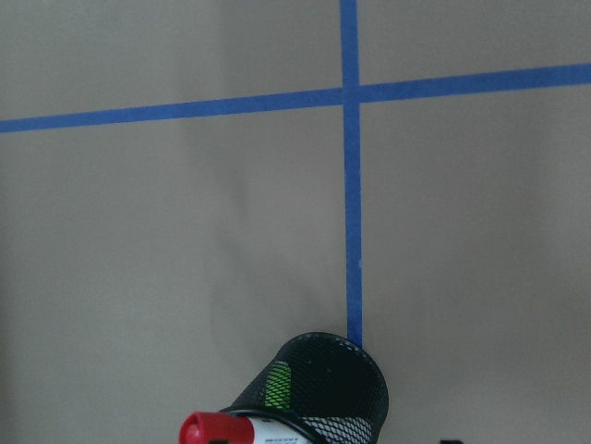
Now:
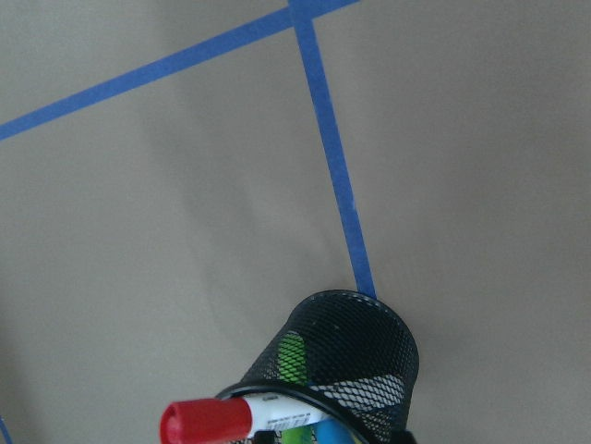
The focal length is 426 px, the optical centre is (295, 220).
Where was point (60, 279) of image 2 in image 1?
[73, 265]
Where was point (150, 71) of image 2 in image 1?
[207, 107]
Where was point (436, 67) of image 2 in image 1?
[454, 169]
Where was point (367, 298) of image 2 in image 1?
[356, 348]
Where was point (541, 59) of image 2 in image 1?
[540, 185]
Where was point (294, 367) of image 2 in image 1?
[286, 397]
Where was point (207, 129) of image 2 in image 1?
[246, 169]
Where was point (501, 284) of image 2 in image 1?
[471, 359]
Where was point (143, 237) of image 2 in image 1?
[163, 246]
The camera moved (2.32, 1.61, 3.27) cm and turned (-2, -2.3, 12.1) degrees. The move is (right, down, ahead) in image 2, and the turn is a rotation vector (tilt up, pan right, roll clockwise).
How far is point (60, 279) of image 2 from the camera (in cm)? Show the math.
Same point in image 1: (73, 265)
Lens distortion: small
Corrected for the turn = (73, 265) rotated by (2, 2.3, -12.1) degrees = (108, 292)
Parallax in x = 108 - 60 = 48 px
Pixels from centre = 108 - 295 = -187 px
Depth = (focal length * move right - pixels from centre * move ahead) / parallax = (426 * 2.32 - (-187) * 3.27) / 48 = (988.32 - (-611.49)) / 48 = 1599.81 / 48 = 33.3 cm
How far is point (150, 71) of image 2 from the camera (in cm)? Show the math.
Same point in image 1: (207, 107)
Lens distortion: small
Corrected for the turn = (207, 107) rotated by (2, 2.3, -12.1) degrees = (201, 111)
Parallax in x = 201 - 150 = 51 px
Pixels from centre = 201 - 295 = -94 px
Depth = (focal length * move right - pixels from centre * move ahead) / parallax = (426 * 2.32 - (-94) * 3.27) / 51 = (988.32 - (-307.38)) / 51 = 1295.7 / 51 = 25.4 cm
